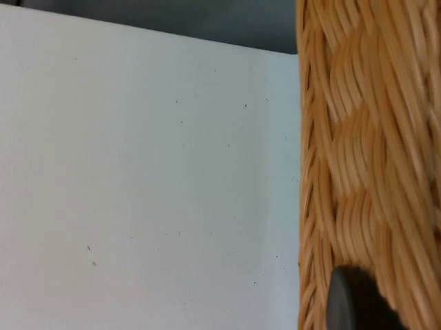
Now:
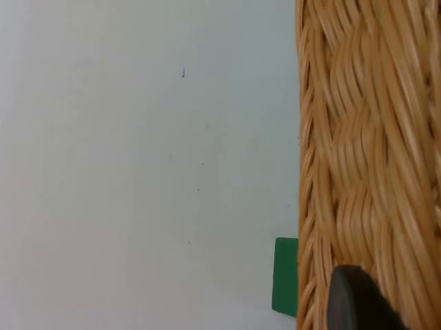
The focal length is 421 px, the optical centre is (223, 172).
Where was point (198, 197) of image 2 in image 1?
out of view
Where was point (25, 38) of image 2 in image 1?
out of view
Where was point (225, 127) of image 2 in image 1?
out of view
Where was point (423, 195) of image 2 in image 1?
moved
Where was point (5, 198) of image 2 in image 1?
out of view
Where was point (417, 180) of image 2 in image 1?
moved
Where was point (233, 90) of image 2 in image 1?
out of view
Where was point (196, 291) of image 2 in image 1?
out of view
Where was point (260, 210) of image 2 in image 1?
out of view
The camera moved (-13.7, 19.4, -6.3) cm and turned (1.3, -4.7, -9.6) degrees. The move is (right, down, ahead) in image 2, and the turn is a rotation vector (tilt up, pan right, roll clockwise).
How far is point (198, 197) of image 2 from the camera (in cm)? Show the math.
Same point in image 1: out of view, so can't triangulate
Estimated depth ~ 28.3 cm
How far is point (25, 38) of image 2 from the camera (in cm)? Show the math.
Same point in image 1: out of view, so can't triangulate
Estimated depth ~ 24.3 cm
